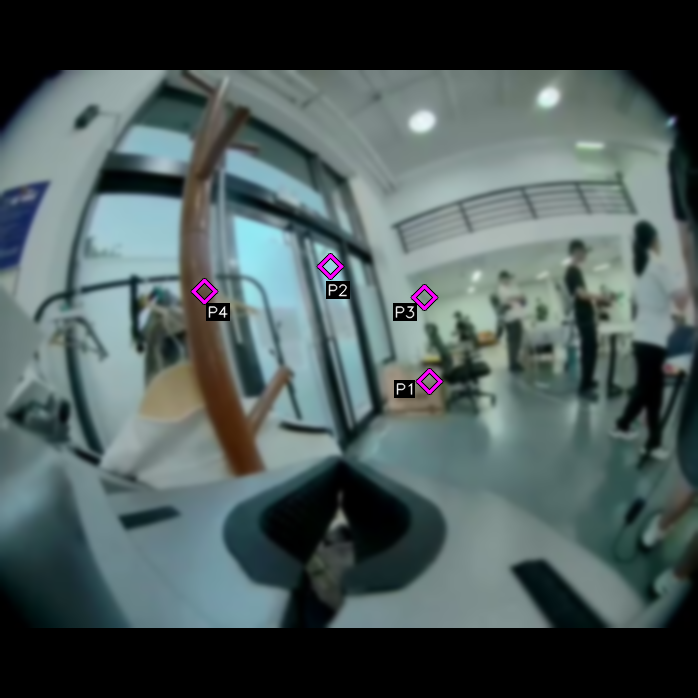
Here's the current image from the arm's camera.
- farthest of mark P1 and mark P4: mark P1
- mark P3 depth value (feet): 15.0
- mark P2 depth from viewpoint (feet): 6.8
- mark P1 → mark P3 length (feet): 10.4
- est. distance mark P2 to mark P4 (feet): 7.0
